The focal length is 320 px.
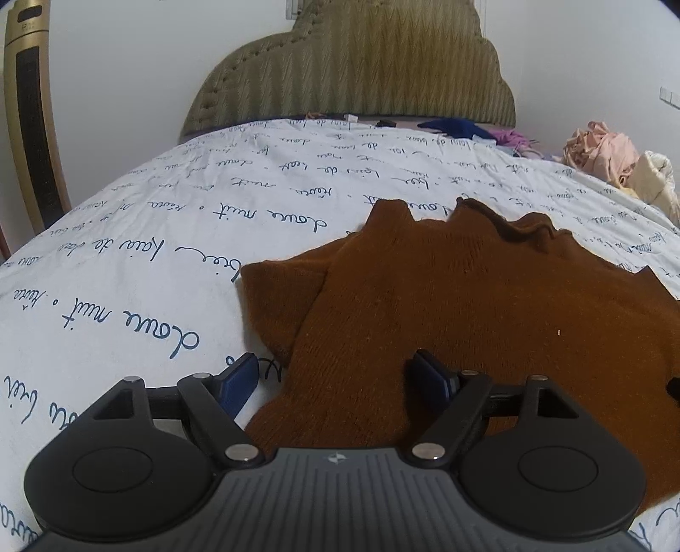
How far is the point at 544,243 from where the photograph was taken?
26.2 centimetres

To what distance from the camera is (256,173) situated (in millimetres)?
330

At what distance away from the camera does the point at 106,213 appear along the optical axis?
26.6 centimetres

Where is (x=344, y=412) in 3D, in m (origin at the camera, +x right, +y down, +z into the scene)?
(0.003, 0.050, 0.116)

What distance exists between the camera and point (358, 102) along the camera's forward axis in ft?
3.67

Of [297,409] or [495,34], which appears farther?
[495,34]

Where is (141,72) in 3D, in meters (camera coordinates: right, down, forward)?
(-0.584, -0.630, 0.666)

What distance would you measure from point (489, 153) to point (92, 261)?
0.59m

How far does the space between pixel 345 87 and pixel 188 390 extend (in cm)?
124.1

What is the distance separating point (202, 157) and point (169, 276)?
11.47 inches

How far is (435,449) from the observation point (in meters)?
0.06

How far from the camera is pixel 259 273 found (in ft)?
0.57

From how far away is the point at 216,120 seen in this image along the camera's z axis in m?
0.86

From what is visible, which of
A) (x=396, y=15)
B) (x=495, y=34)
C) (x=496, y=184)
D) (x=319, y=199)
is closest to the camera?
(x=319, y=199)

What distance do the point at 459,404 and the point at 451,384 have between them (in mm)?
23

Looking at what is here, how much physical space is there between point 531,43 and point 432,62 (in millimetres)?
1195

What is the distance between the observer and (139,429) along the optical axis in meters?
0.06

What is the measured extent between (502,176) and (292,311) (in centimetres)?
45.8

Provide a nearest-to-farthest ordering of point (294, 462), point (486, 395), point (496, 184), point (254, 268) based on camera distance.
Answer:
point (294, 462), point (486, 395), point (254, 268), point (496, 184)

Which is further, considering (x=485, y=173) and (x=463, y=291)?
(x=485, y=173)

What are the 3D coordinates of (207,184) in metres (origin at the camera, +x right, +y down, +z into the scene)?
(-0.135, -0.102, 0.303)

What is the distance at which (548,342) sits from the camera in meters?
0.16

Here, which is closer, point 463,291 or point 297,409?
point 297,409
